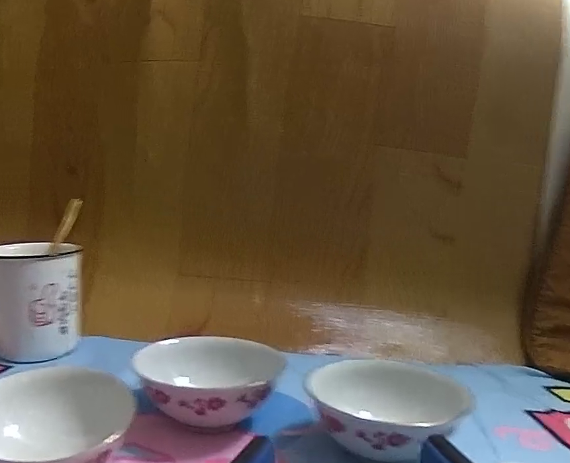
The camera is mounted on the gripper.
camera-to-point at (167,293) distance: 18 inches
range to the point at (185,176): 18 inches
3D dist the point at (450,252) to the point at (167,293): 11 inches
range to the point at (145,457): 9 inches
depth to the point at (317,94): 18 inches
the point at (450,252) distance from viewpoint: 18 inches
